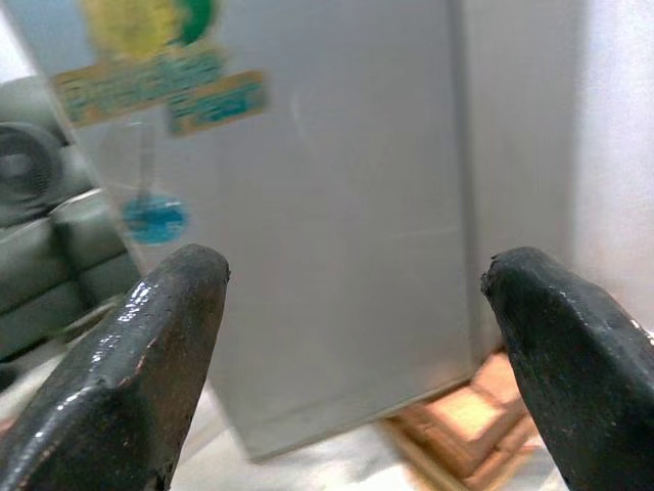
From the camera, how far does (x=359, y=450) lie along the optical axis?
3.096 feet

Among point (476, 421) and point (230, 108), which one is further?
point (476, 421)

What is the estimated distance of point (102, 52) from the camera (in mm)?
386

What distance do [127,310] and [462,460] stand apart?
0.849 metres

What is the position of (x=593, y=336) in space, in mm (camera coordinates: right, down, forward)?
(42, 15, 64)

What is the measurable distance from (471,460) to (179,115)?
737 mm

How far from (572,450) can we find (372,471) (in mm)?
955

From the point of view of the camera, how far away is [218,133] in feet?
1.453

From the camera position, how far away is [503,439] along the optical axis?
76.6 cm

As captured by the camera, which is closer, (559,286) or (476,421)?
(559,286)

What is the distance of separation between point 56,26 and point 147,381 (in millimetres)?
441

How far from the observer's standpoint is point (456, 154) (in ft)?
1.811

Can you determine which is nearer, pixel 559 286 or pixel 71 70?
pixel 559 286

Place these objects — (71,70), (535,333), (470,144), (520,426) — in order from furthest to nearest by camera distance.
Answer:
(520,426)
(470,144)
(71,70)
(535,333)

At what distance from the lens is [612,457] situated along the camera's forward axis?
0.204ft

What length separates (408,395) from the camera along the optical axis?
0.778 metres

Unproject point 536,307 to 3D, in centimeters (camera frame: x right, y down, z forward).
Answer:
(4.1, 1.3, 7.9)

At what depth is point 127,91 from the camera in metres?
0.403

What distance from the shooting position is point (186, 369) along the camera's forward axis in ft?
0.244

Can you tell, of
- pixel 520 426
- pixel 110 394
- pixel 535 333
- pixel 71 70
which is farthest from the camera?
pixel 520 426

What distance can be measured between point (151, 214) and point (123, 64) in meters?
0.157

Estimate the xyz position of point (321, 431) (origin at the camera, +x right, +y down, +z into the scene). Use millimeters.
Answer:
(-10, 361, 772)

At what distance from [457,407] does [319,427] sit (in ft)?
0.864
